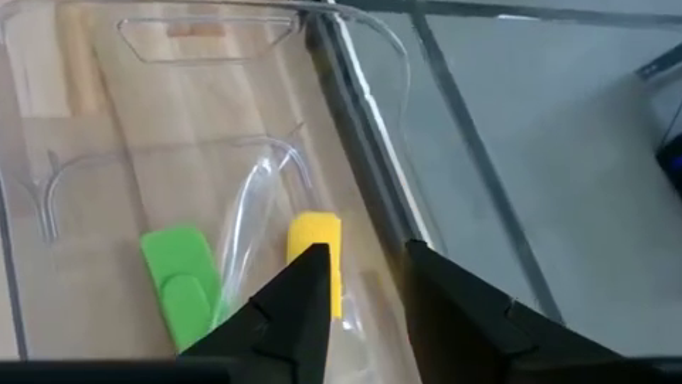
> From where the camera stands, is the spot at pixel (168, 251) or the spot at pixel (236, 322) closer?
The spot at pixel (236, 322)
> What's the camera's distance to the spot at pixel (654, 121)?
2.352 metres
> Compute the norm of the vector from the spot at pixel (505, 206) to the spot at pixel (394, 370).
1.487 metres
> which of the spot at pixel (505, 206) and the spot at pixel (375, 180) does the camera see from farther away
The spot at pixel (505, 206)
